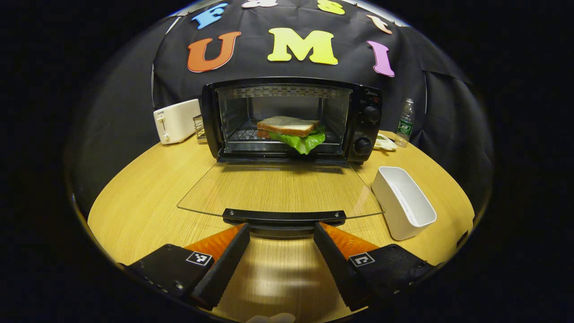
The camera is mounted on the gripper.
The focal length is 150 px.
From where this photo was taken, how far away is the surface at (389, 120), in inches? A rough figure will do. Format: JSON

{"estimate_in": 24}

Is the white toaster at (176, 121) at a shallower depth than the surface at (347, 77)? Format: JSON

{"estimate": true}

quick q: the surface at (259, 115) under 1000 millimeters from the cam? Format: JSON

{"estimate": true}

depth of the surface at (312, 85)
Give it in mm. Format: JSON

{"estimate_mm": 195}

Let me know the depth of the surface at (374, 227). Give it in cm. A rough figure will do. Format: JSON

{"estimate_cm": 15}

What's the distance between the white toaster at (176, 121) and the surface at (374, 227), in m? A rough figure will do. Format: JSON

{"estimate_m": 0.58}

